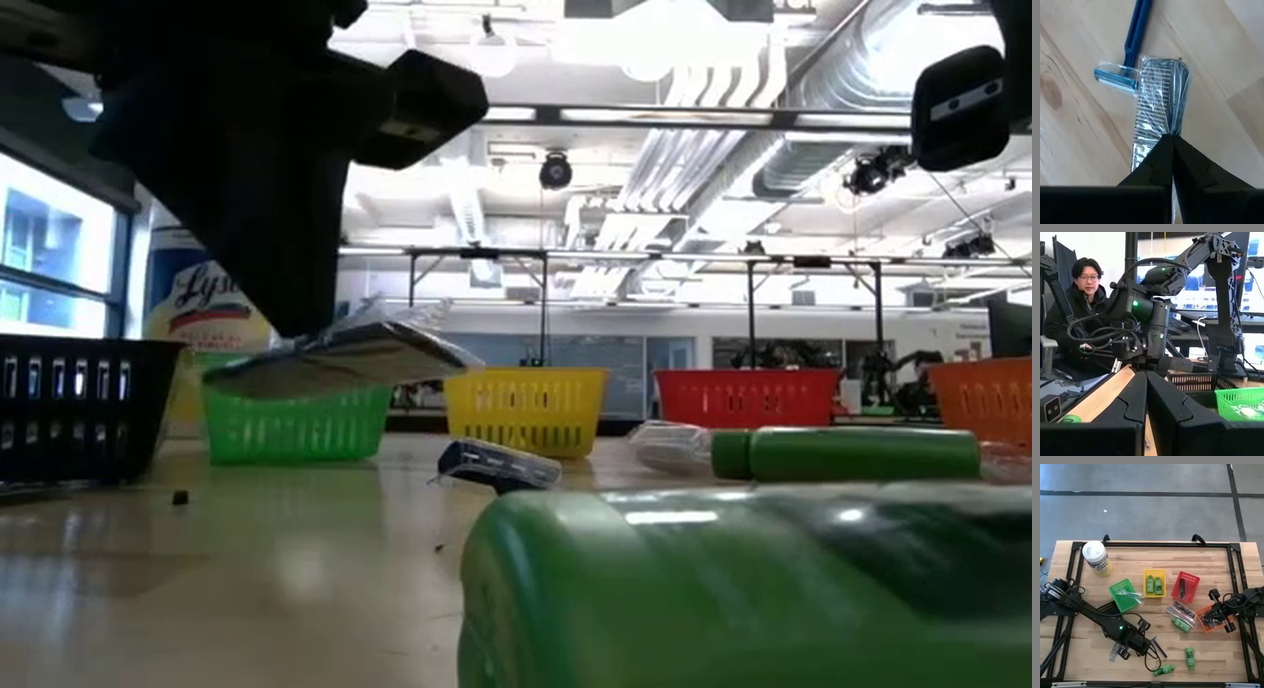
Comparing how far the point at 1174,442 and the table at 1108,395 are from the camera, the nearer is the point at 1174,442.
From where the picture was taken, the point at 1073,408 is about 0.458 meters away.
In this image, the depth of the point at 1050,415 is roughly 0.383 meters.
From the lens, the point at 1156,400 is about 0.081 meters away.
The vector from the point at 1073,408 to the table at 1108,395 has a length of 0.103 meters.
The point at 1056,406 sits 0.397 meters from the camera.
